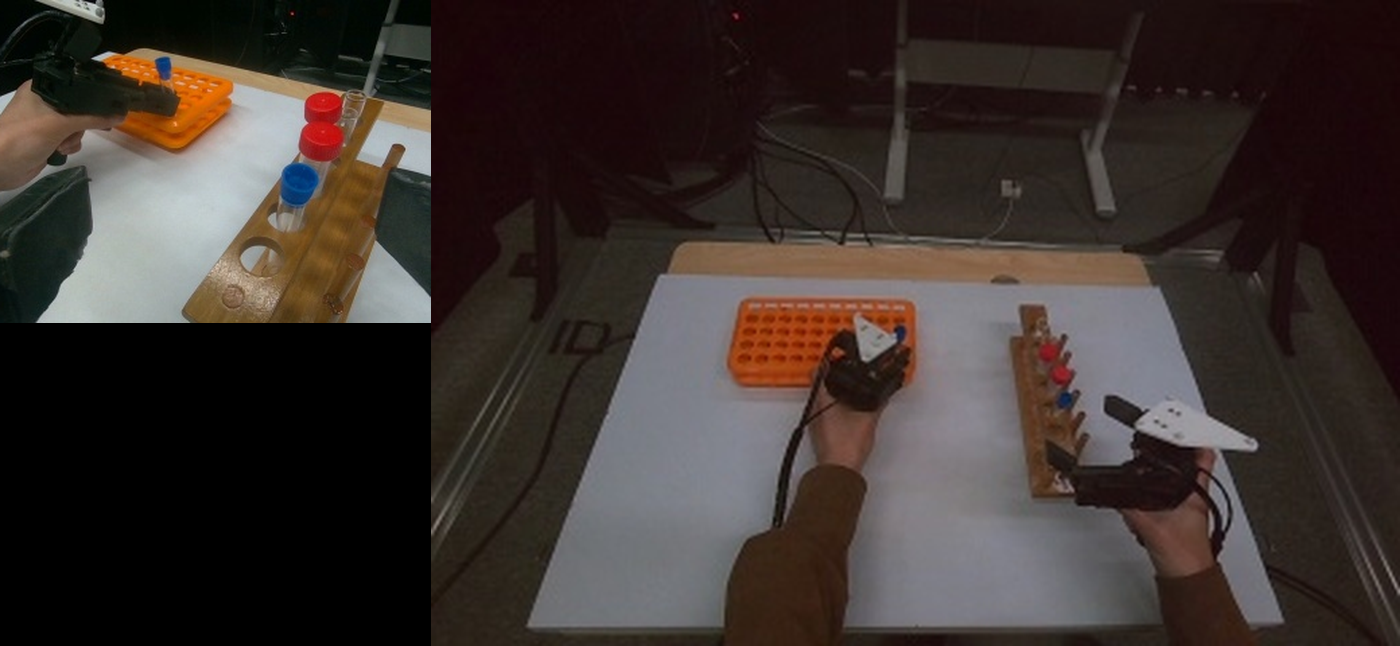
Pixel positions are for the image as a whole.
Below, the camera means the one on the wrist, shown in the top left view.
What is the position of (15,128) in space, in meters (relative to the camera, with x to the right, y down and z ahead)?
(-0.174, -0.029, 0.245)

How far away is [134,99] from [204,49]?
1484mm

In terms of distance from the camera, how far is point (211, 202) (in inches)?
11.53

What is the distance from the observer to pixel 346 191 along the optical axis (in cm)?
27.6

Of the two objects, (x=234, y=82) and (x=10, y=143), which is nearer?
(x=10, y=143)

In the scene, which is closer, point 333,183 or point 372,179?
point 333,183

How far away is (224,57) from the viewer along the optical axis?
5.369 ft

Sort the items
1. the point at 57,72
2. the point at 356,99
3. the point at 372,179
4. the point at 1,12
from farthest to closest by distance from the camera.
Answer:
1. the point at 1,12
2. the point at 372,179
3. the point at 57,72
4. the point at 356,99

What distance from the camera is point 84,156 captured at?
360 mm

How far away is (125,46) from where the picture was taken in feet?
4.950

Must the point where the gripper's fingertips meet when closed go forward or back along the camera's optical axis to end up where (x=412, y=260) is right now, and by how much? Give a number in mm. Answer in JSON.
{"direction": "back", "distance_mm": 34}

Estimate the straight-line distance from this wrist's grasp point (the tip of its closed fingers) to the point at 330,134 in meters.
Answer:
0.069

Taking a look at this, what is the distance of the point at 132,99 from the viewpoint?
27.6cm

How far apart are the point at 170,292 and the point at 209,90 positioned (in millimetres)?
252

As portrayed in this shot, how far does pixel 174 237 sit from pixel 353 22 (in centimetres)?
208.2

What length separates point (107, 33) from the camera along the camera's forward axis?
138.2 cm

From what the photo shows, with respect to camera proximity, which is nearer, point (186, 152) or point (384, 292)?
point (384, 292)

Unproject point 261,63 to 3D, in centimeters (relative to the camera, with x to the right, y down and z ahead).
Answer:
(27.1, -57.4, 173.0)

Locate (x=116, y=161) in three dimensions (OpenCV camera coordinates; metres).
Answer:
(-0.120, 0.001, 0.348)

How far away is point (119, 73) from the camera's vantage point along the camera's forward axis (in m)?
0.309

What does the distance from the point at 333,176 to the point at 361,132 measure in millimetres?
60

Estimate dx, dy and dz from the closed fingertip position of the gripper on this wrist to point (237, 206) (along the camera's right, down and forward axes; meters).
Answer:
(0.018, 0.036, 0.175)

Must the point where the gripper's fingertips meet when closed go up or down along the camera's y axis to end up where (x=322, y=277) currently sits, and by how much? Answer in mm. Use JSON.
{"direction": "down", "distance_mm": 75}

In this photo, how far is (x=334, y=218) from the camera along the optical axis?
0.253 metres

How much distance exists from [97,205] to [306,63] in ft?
6.708

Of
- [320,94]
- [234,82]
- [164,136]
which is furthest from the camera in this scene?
[234,82]

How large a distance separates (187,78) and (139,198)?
0.649 ft
